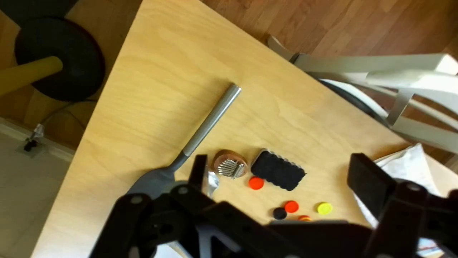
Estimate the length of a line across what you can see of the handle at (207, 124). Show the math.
Physical size ≈ 16.3 cm
Opposite edges: (185, 155), (237, 86)
Size in pixels = √((237 − 185)² + (155 − 86)²) = 86 px
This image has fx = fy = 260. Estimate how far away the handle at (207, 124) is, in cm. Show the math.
Depth = focal length × physical size / size in pixels = 260 × 16.3 / 86 = 49.3 cm
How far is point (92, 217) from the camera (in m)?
0.566
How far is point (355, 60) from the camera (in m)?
0.460
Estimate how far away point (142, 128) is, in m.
0.484
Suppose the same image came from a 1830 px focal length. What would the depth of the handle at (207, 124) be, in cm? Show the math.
Depth = focal length × physical size / size in pixels = 1830 × 16.3 / 86 = 346.8 cm
